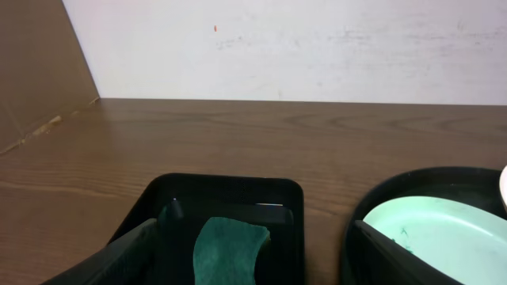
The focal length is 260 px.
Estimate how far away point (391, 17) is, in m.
0.491
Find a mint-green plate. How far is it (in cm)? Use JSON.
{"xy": [444, 233], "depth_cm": 27.4}
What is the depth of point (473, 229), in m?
0.272
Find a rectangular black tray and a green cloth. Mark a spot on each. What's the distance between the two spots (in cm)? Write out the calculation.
Rectangular black tray: pixel (230, 188), depth ≈ 32.8 cm
Green cloth: pixel (226, 252), depth ≈ 24.4 cm
Difference in the image plane ≈ 4.6 cm
Depth difference = 32.8 − 24.4 = 8.4 cm
Distance = √(difference in the image plane² + depth difference²) = √(4.6² + 8.4²) = 9.6 cm
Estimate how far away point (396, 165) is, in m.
0.391
